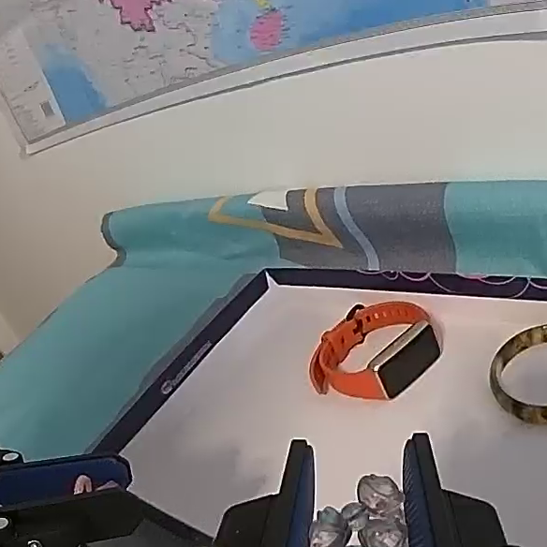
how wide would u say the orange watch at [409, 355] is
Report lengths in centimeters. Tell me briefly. Approximately 6.9 centimetres.
